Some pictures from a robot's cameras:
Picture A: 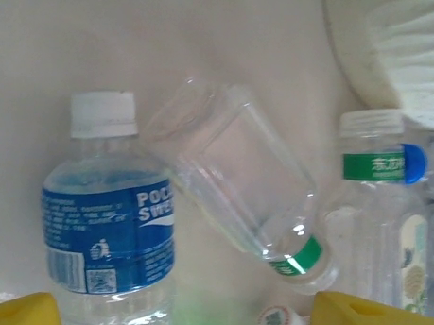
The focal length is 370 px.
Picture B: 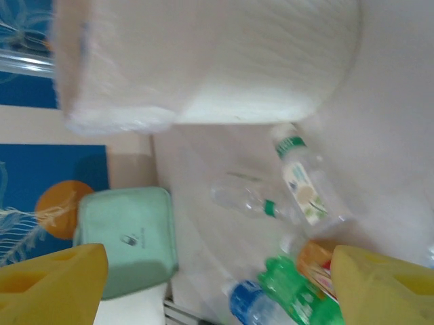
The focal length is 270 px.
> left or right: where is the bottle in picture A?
Left.
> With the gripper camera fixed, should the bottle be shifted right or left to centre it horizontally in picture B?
Left.
